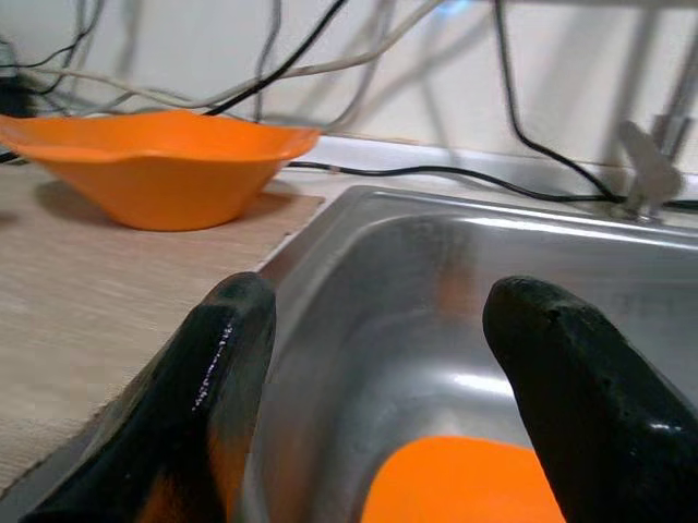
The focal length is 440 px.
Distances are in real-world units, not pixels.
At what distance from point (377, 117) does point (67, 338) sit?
0.389m

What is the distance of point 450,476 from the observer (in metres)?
0.297

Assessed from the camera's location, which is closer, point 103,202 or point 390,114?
point 103,202

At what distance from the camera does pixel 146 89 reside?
20.24 inches

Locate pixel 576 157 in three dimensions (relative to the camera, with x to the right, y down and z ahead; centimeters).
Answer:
(23.4, -10.1, 44.5)

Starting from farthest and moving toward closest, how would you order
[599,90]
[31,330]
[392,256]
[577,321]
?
[599,90]
[392,256]
[31,330]
[577,321]

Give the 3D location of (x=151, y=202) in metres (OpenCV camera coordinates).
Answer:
(-0.112, -0.030, 0.248)

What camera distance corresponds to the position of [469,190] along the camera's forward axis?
1.465 feet

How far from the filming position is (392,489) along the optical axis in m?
0.285

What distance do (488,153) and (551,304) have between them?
418 mm

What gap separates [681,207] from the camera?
424mm

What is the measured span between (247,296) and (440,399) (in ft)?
1.153

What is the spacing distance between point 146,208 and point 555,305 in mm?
237

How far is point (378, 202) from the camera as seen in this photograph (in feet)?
1.285

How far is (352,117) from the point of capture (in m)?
0.483

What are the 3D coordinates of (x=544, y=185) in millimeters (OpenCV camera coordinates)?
(200, -71, 442)

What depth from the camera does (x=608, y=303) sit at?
1.227ft

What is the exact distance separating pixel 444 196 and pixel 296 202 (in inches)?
5.52

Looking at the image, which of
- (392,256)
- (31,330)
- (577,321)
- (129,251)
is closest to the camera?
(577,321)

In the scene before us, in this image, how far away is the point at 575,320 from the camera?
7.4 centimetres

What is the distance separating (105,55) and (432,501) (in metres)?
0.576

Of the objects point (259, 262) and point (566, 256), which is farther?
point (566, 256)

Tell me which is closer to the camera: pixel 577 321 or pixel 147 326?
pixel 577 321
